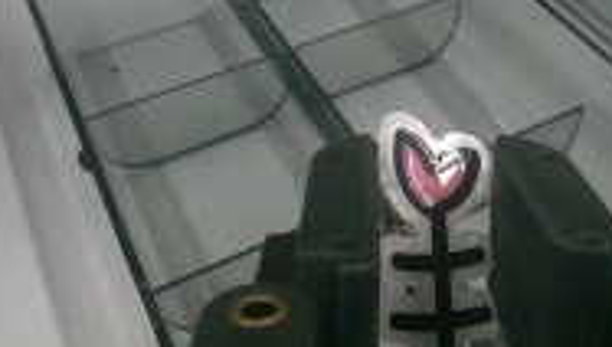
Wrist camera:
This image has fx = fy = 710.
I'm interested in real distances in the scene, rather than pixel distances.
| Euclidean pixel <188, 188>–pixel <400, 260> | 12.7 centimeters. |
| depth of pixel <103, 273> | 19.3 centimeters. |
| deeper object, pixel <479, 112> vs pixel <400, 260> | Pixel <479, 112>. |
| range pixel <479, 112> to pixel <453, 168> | 13.7 centimeters. |
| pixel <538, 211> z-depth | 7.6 centimeters. |
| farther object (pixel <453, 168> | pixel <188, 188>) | Pixel <188, 188>. |
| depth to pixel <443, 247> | 9.1 centimeters. |
